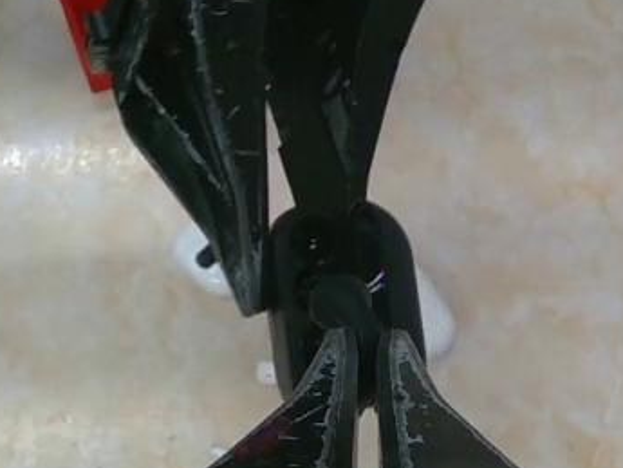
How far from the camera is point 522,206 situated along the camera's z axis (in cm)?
56.0

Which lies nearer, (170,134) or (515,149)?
(170,134)

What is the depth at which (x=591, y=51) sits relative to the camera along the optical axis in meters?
0.604

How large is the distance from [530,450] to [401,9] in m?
0.379

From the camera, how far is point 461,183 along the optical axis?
56.1 centimetres

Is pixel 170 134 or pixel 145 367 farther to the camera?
pixel 145 367

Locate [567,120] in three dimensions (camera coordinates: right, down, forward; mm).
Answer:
(198, -88, 584)

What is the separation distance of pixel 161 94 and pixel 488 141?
0.380 meters

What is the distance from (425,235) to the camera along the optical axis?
54.7 centimetres

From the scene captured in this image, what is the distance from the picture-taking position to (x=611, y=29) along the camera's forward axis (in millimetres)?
612

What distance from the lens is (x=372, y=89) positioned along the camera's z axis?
22.9cm

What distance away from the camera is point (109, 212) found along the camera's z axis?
0.533 meters

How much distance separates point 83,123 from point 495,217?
294 millimetres

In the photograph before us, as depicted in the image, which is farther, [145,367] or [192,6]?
[145,367]

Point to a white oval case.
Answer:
[436,327]

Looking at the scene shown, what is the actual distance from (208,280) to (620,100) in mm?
346

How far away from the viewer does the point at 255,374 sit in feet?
1.673

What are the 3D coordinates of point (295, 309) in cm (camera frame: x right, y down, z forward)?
(-0.4, 2.1, 22.2)
